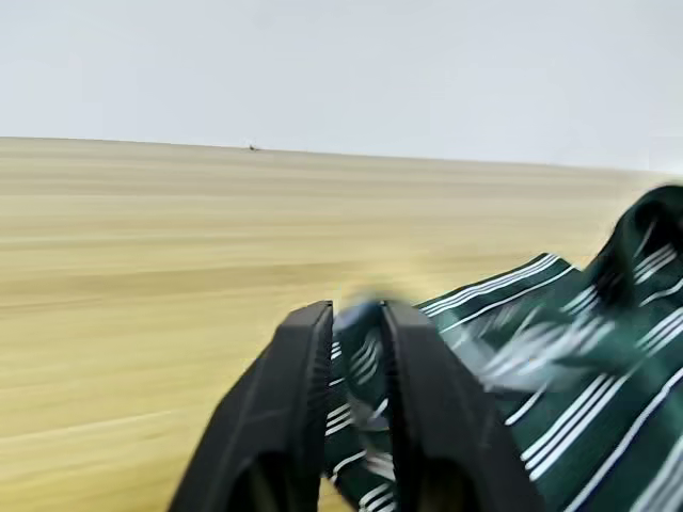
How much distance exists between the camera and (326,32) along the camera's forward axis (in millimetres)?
464

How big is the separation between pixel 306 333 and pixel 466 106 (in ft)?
2.086

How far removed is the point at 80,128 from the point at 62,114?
24 mm

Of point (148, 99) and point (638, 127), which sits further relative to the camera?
point (638, 127)

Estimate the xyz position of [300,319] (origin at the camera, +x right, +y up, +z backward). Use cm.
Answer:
(-1.2, -1.1, -8.1)

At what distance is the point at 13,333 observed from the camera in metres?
0.179

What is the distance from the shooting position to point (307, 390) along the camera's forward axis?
0.063 meters

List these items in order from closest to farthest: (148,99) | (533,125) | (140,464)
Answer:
1. (140,464)
2. (148,99)
3. (533,125)

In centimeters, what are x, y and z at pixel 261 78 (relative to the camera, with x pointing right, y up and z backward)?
(-12.6, 29.3, -47.7)

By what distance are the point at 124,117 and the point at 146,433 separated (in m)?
0.486

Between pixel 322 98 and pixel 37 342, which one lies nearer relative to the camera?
pixel 37 342

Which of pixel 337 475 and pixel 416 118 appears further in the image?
pixel 416 118

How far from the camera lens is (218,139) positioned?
51.0cm

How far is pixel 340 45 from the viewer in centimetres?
47.8

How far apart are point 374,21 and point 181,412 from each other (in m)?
0.550

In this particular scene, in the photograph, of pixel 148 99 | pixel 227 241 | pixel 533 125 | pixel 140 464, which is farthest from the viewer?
pixel 533 125

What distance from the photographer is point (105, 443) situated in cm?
14.0

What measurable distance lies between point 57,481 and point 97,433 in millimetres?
21

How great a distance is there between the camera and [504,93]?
1.903 feet

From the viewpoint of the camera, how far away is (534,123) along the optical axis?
63.4cm

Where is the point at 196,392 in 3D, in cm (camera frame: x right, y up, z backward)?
(-7.7, -5.9, -16.5)

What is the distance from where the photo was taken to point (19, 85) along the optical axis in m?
0.397
